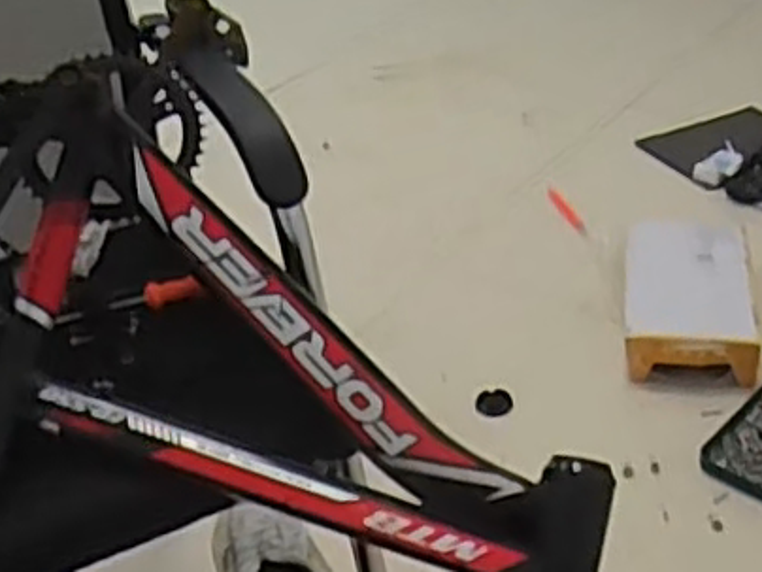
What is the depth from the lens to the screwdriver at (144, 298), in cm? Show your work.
Edges: (57, 316), (203, 290)
Actual span parallel to the image plane ≈ 13.8 cm
Span in pixels = √((203 - 57)² + (316 - 290)²) = 148 px
Focal length ≈ 1070 px
Depth = focal length · actual span / span in pixels = 1070 · 13.8 / 148 = 99.8 cm
